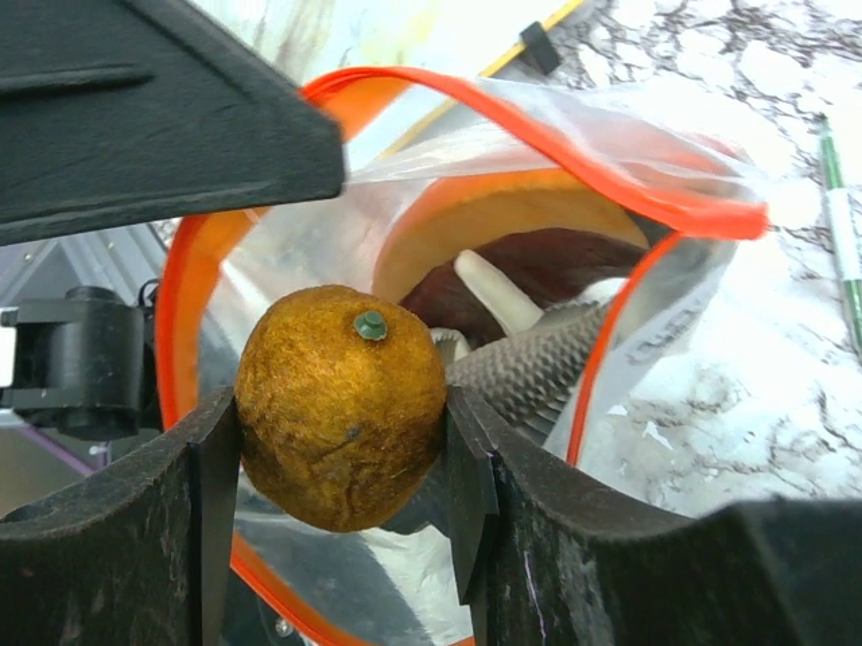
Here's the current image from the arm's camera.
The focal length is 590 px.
Operator: Does the small round orange toy fruit at (341, 407) measure wider than 10 cm across? Return a boolean.
Robot: false
Operator: What's the z-distance of the small round orange toy fruit at (341, 407) from the camera?
Robot: 12 cm
